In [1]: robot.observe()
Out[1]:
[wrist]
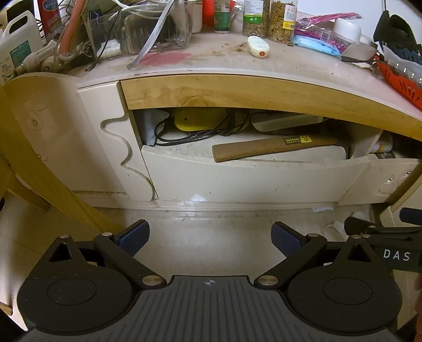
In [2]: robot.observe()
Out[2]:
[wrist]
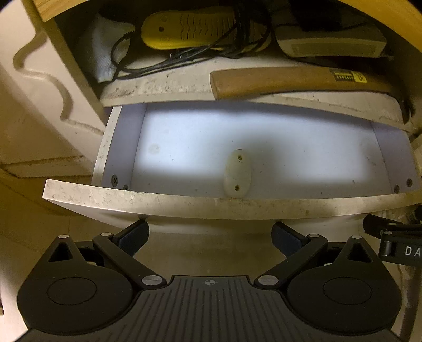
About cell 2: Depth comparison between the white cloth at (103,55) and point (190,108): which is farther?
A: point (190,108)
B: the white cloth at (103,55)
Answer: A: point (190,108)
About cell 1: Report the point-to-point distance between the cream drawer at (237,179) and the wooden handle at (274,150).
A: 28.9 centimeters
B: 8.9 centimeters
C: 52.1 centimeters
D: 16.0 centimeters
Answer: B: 8.9 centimeters
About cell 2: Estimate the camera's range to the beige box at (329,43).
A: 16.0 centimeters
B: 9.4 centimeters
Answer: A: 16.0 centimeters
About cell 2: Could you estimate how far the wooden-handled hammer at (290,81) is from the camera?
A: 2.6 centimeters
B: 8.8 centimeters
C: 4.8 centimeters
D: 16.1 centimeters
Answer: D: 16.1 centimeters
